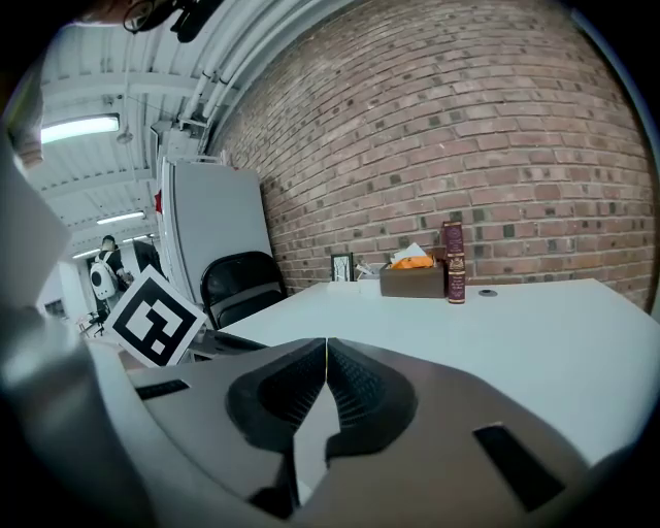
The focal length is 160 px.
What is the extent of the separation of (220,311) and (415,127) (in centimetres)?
113.7

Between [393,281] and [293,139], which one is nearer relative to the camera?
[393,281]

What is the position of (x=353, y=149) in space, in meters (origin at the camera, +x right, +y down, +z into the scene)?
(0.100, -0.486, 0.582)

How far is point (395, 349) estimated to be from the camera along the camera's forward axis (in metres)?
0.272

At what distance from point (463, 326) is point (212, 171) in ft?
3.909

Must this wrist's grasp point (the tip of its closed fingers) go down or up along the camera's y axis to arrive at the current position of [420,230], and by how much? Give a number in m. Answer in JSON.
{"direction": "up", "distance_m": 0.168}

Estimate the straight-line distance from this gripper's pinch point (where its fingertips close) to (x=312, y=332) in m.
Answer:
0.321

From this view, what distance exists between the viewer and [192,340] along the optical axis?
0.103 m

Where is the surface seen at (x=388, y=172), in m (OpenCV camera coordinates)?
(0.225, -0.345, 0.534)

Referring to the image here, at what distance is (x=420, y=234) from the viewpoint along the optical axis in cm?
52.2

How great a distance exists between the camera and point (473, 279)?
0.434 m

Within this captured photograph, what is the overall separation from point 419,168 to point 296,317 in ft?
2.212

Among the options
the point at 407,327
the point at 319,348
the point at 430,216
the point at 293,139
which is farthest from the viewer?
the point at 293,139

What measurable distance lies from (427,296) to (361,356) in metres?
0.461

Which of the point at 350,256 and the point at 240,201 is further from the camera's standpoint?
the point at 240,201

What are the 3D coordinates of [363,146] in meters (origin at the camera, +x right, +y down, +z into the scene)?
(0.139, -0.479, 0.556)

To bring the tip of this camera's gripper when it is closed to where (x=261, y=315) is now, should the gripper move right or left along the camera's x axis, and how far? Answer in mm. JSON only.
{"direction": "left", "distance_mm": 256}

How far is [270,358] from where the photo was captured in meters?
0.071

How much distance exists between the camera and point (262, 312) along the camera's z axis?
1.885 feet

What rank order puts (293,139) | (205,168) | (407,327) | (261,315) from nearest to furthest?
(407,327)
(261,315)
(205,168)
(293,139)

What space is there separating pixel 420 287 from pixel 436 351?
24.3cm

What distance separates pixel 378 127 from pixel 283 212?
27.31 inches

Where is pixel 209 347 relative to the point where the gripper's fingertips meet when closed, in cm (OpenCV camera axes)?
(-10.7, 2.8, 0.9)

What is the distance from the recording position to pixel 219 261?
0.660 meters

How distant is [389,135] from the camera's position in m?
0.485

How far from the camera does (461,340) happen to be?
0.233 metres

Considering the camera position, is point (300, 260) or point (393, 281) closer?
point (393, 281)
